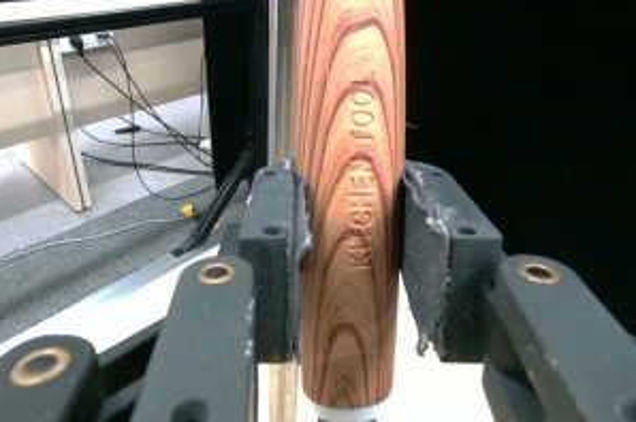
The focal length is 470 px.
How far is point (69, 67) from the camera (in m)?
1.484
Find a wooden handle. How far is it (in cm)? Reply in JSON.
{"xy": [351, 175], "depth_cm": 10.2}
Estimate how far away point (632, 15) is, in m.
0.856
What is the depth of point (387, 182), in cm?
10.4
